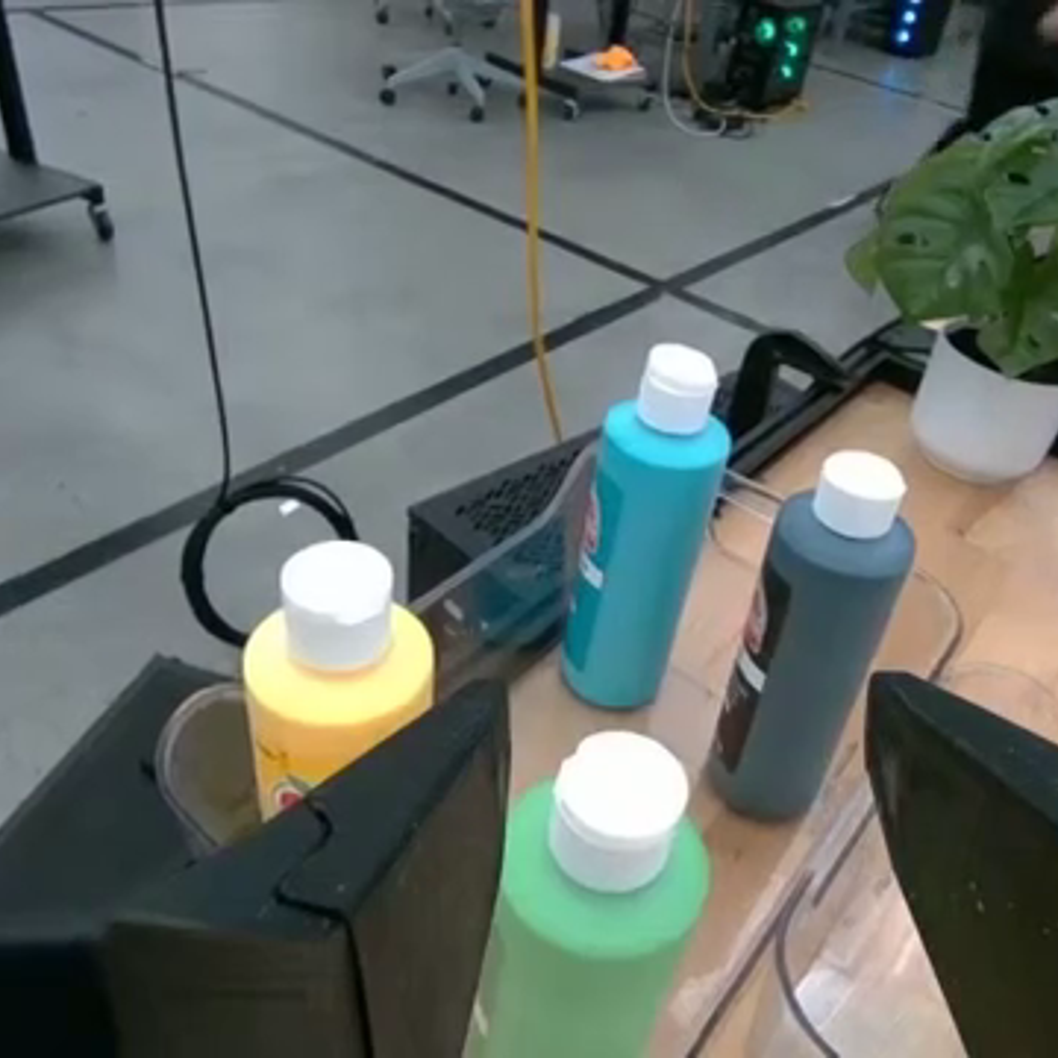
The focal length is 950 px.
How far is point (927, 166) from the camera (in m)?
0.545
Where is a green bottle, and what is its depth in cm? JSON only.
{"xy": [606, 856], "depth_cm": 19.8}
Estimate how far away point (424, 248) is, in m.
2.875
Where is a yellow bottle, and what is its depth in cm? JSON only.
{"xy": [339, 650], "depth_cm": 23.7}
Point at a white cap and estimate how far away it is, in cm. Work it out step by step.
Position in the image: (621, 792)
Edges: (590, 885), (641, 734)
Size in pixels = √((641 − 590)² + (885 − 734)²) = 159 px
Physical size ≈ 3.3 cm
Distance from the camera = focal length × physical size / size in pixels = 950 × 3.3 / 159 = 19.7 cm
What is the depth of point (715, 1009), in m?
0.336
